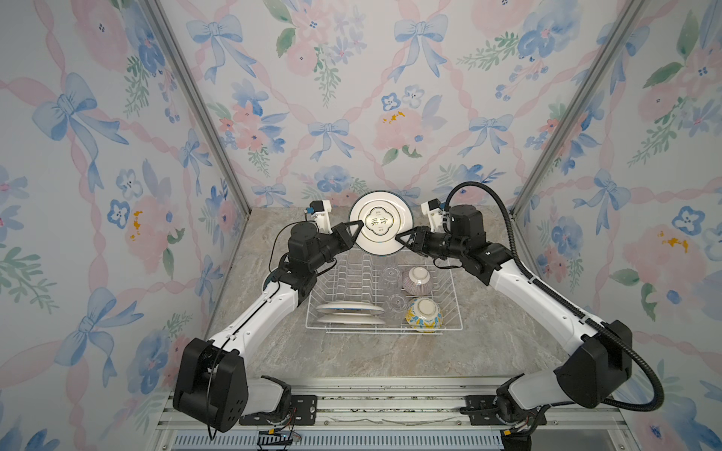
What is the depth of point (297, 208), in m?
1.231
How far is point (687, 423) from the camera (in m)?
0.596
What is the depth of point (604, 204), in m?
0.803
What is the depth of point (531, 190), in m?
1.124
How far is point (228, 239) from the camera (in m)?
1.116
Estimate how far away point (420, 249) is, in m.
0.665
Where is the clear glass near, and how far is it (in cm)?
(390, 307), 81.8 cm
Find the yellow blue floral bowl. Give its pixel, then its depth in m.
(423, 314), 0.854 m
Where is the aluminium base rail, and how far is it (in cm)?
(460, 412), 72.6 cm
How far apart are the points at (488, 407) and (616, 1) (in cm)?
109.1
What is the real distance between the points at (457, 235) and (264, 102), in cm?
73.4
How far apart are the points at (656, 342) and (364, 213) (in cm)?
75.8
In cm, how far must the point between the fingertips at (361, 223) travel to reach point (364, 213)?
2.8
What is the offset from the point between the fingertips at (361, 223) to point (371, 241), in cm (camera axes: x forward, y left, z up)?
-0.8, -2.9, -5.1
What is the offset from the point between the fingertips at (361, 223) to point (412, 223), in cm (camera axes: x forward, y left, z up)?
-0.8, -14.0, 0.0
